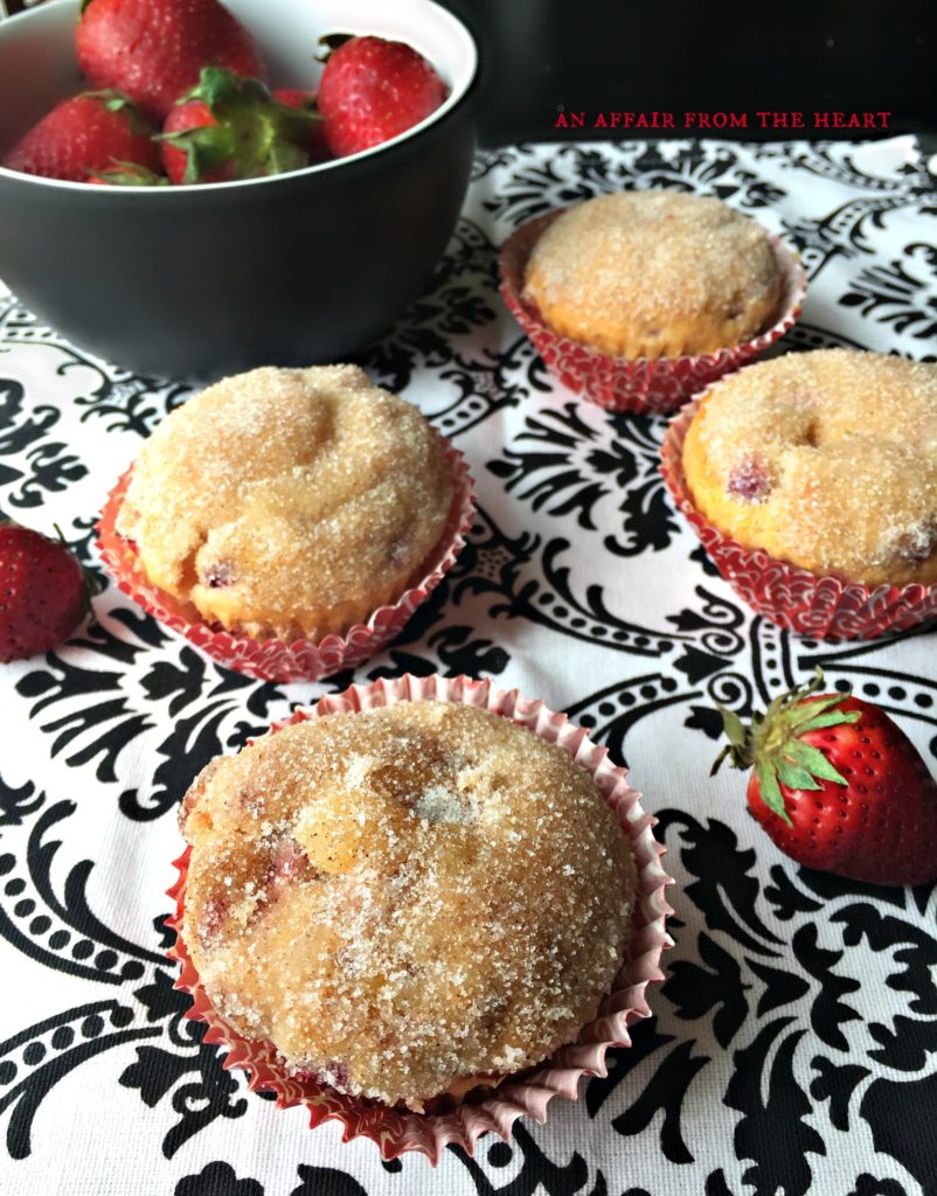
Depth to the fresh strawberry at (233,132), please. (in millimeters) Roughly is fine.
About 338 millimeters.

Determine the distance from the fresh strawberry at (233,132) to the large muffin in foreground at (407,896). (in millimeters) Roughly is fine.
About 179 millimeters.

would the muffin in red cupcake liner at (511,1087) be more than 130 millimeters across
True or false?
False.

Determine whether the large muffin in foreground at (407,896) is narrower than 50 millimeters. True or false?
False.

